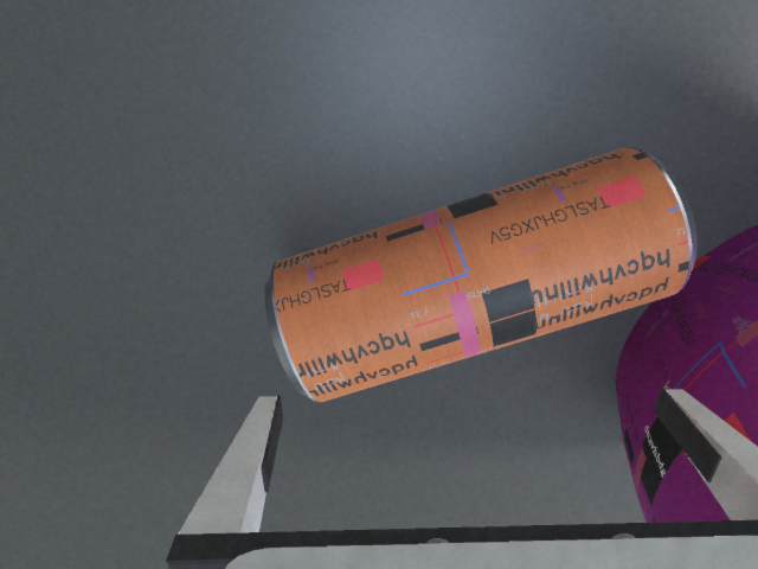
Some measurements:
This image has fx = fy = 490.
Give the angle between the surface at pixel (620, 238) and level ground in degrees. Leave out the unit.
31
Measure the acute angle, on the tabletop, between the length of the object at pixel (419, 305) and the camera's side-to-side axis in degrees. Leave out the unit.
17
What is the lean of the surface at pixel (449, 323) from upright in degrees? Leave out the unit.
79
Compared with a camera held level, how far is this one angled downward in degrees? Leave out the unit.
55
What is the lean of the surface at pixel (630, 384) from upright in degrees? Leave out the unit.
21
